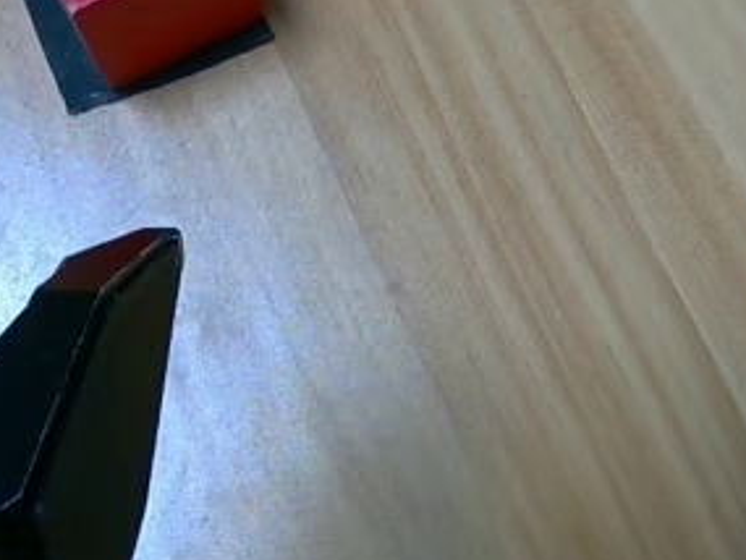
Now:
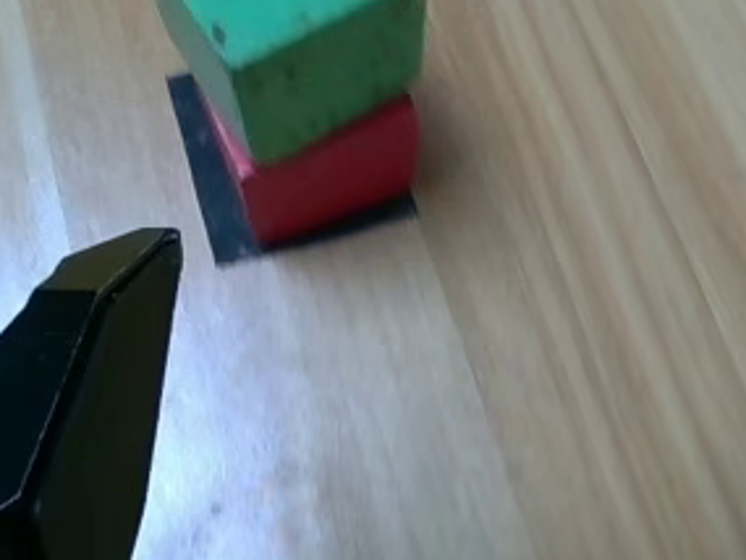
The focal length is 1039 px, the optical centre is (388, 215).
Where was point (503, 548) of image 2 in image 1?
[389, 361]
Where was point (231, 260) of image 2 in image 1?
[85, 107]
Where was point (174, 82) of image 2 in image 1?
out of view
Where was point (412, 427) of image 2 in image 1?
[288, 255]
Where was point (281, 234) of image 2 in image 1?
[134, 76]
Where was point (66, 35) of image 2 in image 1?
out of view
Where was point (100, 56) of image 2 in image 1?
out of view
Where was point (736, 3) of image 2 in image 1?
out of view
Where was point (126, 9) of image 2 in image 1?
out of view
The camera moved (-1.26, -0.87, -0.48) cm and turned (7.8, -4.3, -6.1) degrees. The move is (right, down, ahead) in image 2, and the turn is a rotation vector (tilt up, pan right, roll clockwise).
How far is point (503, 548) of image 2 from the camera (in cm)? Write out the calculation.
Same point in image 1: (389, 361)
Lens distortion: small
With the camera's turn undone = (389, 361) rotated by (-7.8, 4.3, 6.1) degrees = (445, 513)
Disparity in x = 445 - 503 = -58 px
Pixels from centre = 445 - 388 = 57 px
Depth = (focal length * move right - pixels from centre * move ahead) / disparity = (1039 * (-1.26) - 57 * (-0.48)) / (-58) = (-1309.14 - (-27.36)) / (-58) = -1281.78 / (-58) = 22.1 cm
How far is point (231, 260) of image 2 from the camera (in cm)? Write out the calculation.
Same point in image 1: (85, 107)
Lens distortion: small
With the camera's turn undone = (85, 107) rotated by (-7.8, 4.3, 6.1) degrees = (175, 223)
Disparity in x = 175 - 231 = -56 px
Pixels from centre = 175 - 388 = -213 px
Depth = (focal length * move right - pixels from centre * move ahead) / disparity = (1039 * (-1.26) - (-213) * (-0.48)) / (-56) = (-1309.14 - 102.24) / (-56) = -1411.38 / (-56) = 25.2 cm
